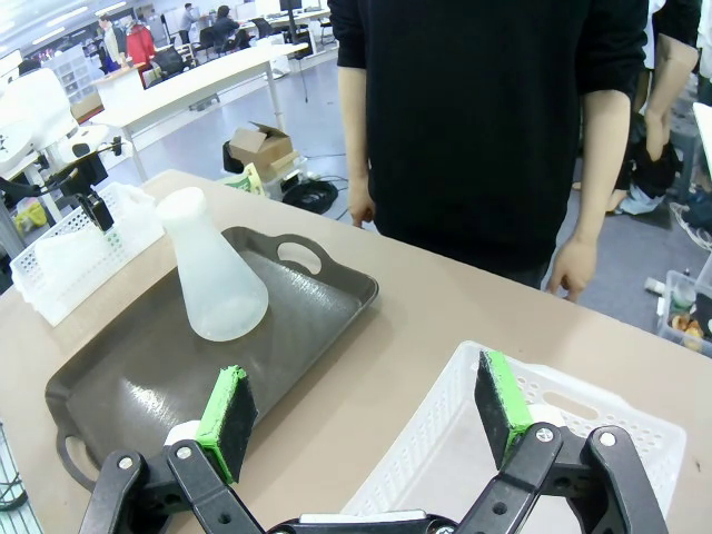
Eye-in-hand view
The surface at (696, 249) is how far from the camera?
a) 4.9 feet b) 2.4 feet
a)

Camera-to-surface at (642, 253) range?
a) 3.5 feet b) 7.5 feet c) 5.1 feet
c)

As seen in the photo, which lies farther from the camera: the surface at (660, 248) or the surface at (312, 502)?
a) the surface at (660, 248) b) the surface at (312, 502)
a)

